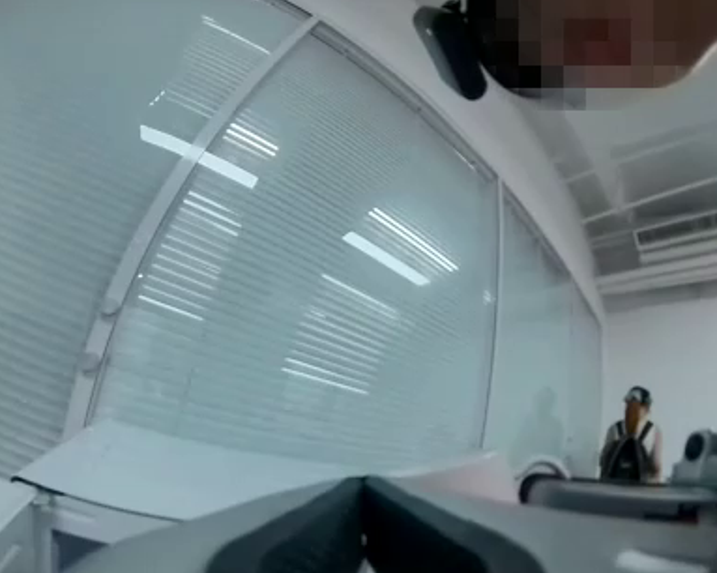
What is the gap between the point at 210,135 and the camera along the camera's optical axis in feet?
1.899

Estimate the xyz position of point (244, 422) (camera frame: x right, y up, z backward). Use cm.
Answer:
(-22.7, -26.3, -48.7)

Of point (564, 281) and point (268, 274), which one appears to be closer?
point (268, 274)

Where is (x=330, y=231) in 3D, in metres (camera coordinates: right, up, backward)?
(-0.071, 0.144, -0.733)

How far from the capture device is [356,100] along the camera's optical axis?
3.092 ft

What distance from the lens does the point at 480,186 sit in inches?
51.52

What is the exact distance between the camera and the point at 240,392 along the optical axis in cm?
50.2

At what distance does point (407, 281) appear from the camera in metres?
0.853

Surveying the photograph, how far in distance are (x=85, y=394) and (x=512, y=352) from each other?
139.9 centimetres

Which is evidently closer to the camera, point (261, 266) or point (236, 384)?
point (236, 384)

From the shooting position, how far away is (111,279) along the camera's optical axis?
39.6cm

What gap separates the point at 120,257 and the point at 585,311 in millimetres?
2859

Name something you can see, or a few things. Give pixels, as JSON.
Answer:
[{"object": "person", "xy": [637, 426]}]

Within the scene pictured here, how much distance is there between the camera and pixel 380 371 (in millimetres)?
716

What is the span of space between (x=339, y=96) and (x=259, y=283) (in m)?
0.724

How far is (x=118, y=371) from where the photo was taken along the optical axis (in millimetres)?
382

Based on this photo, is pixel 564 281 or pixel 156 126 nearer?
pixel 156 126

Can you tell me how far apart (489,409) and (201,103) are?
1.318 meters
